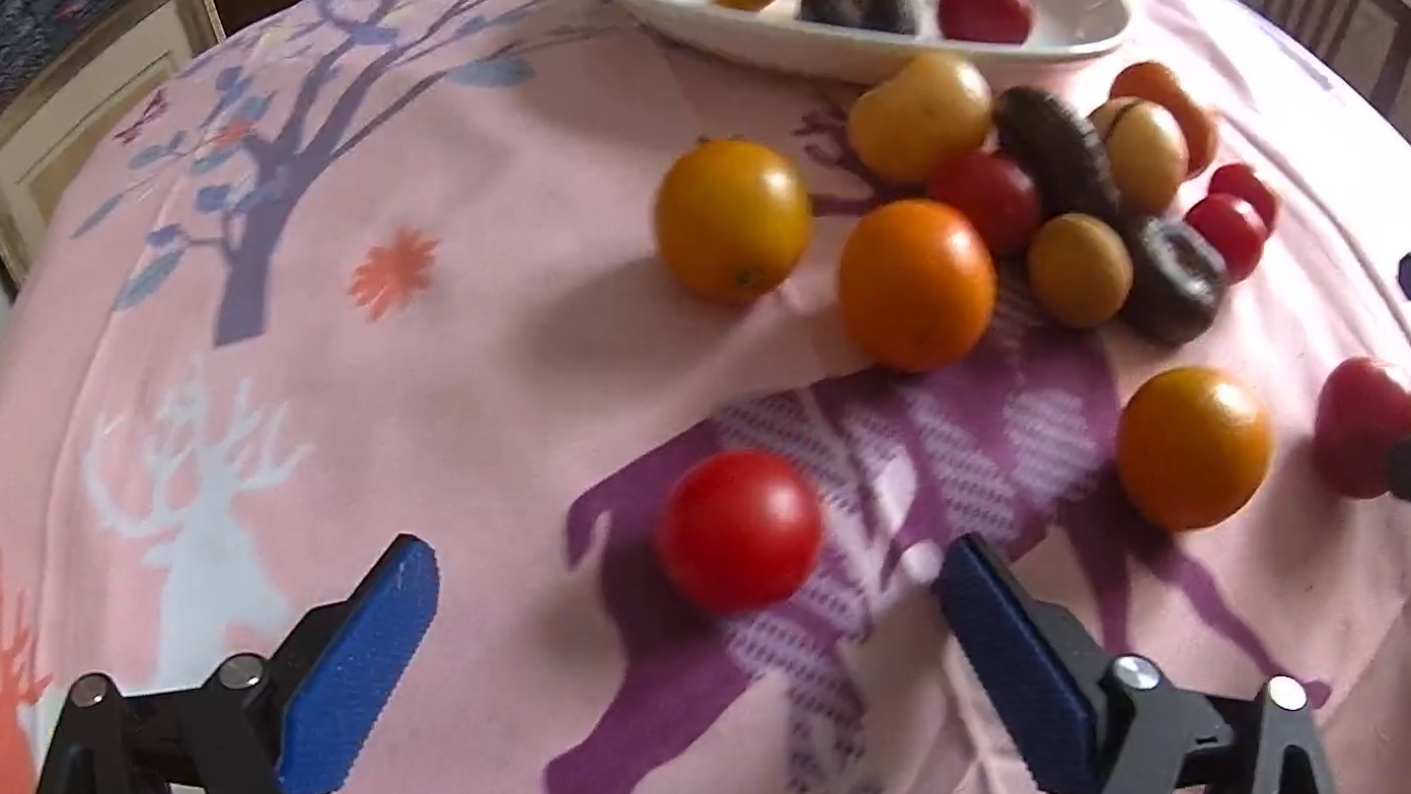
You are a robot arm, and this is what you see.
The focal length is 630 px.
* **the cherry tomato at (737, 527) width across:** 1.1 in
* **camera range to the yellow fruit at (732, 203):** 5.1 in
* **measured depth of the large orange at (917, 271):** 4.6 in
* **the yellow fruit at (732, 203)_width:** 1.4 in
